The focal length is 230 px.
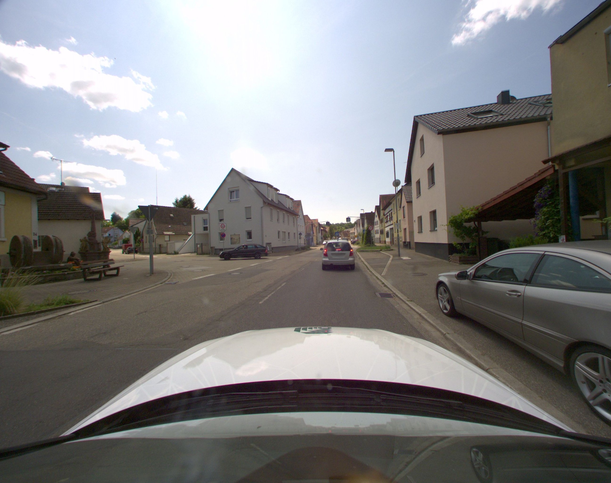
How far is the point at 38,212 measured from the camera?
13.9 meters

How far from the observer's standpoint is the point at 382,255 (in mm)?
20692

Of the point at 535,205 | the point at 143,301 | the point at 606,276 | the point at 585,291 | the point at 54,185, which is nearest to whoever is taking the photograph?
the point at 606,276

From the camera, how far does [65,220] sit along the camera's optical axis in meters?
20.7

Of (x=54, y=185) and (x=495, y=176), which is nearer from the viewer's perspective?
(x=495, y=176)

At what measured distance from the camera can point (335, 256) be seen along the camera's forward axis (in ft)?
39.0

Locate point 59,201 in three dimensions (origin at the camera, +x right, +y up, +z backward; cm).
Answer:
(-2412, 372, -2208)

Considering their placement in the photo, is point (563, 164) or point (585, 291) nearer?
point (585, 291)

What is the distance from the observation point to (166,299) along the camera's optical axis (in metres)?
6.17

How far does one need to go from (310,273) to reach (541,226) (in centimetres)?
846

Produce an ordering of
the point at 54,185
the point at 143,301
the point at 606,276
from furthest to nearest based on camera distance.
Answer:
the point at 54,185
the point at 143,301
the point at 606,276

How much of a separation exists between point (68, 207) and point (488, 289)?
31672 millimetres

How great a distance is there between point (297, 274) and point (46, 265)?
10.8 metres

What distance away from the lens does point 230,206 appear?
30.5 m

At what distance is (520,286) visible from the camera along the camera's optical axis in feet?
8.64

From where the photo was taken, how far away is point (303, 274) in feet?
35.3

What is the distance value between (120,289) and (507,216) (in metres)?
16.0

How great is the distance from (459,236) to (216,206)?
94.0 ft

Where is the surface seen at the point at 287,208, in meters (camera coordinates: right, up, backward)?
(-3.78, 5.21, -38.40)

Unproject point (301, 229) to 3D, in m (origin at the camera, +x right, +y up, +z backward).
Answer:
(-1.73, 2.34, -49.31)

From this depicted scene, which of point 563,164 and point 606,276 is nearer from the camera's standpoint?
point 606,276

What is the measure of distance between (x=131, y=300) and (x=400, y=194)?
98.5 feet

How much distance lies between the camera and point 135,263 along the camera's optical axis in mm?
18938
